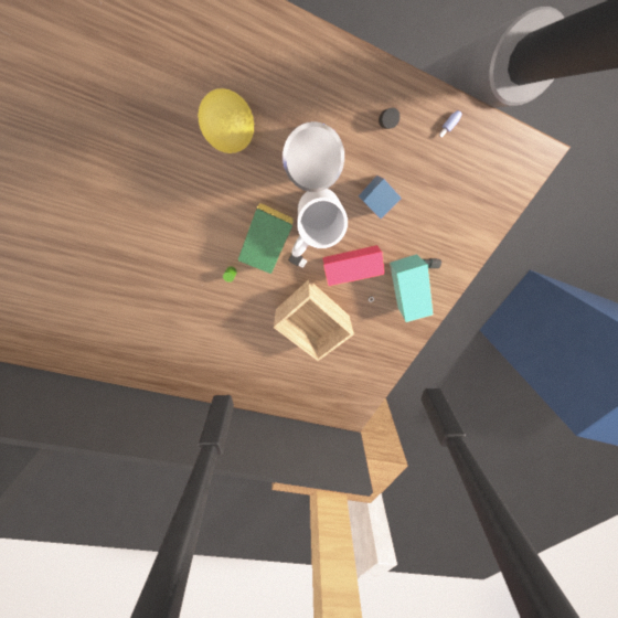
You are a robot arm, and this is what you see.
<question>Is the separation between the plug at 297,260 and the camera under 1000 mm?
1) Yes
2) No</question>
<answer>1</answer>
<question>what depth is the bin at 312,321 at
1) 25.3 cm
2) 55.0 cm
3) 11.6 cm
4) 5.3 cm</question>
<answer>2</answer>
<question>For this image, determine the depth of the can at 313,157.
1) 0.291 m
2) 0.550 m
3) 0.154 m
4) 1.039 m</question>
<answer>1</answer>
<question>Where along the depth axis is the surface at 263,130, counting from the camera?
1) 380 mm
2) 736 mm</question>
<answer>1</answer>
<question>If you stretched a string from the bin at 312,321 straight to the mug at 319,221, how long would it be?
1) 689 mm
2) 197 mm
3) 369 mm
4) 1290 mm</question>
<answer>2</answer>
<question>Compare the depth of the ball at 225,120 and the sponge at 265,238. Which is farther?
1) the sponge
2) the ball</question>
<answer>1</answer>
